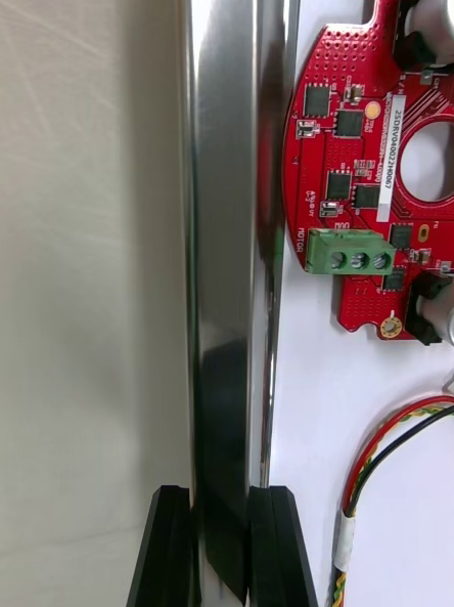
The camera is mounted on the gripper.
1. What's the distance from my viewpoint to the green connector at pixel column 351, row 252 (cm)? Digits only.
10.5
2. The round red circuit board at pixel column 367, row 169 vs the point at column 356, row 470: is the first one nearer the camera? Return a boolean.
true
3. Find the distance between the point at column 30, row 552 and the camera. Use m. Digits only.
0.120
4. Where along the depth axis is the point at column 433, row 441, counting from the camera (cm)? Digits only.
14.9
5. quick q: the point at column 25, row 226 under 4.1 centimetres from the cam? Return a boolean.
false
